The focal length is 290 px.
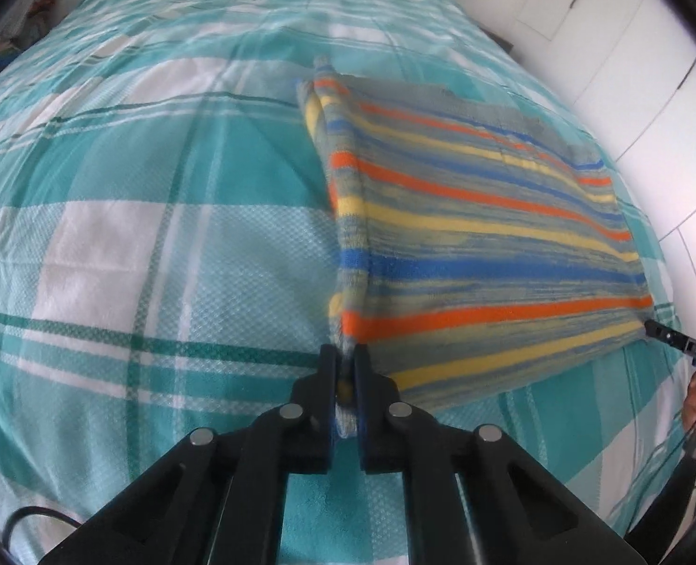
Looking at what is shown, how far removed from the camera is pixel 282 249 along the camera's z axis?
124mm

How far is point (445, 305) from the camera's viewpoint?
0.412 ft

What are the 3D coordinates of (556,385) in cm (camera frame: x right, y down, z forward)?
(12.4, 6.1, 13.0)

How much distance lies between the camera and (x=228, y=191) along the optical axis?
13.0 centimetres

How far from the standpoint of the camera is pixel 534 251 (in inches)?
6.14

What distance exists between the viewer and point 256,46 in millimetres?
196

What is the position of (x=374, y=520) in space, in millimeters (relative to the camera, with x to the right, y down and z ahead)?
(11, 93, 84)

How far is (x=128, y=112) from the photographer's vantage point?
0.440 feet

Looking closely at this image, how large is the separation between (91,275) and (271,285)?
8.9 centimetres

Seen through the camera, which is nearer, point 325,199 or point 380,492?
point 380,492

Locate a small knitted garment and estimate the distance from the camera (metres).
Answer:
(485, 251), 0.145 metres

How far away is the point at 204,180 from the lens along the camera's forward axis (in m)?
0.129

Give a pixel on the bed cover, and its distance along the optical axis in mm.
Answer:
(156, 251), 109 mm

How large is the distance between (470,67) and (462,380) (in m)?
0.389

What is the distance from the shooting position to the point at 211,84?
0.525 feet

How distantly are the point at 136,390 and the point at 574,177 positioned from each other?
15.58 inches

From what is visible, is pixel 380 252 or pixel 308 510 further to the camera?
pixel 380 252

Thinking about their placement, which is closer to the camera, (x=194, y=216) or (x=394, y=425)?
(x=394, y=425)

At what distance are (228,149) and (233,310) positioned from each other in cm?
9.4
